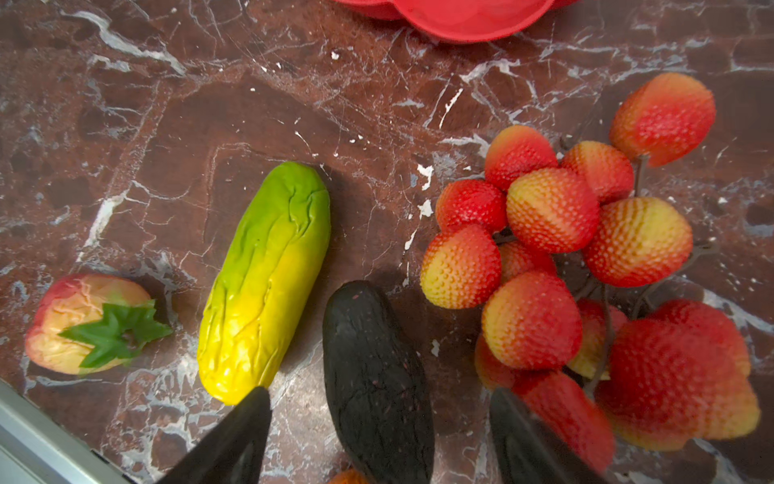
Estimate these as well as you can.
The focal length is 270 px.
The sideways correction needed to align the end effector with the strawberry-like fruit at (665, 118) is 13 cm right.
Getting the fingertips onto the strawberry at (552, 199) requires moving 8 cm right, 5 cm up and 5 cm forward.
In the pointing direction, the distance still to close between the jaws and the strawberry-like fruit at (665, 118) is 7 cm.
The sideways and vertical offset from the gripper's axis to the red scalloped fruit bowl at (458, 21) is 6 cm right and 13 cm up.
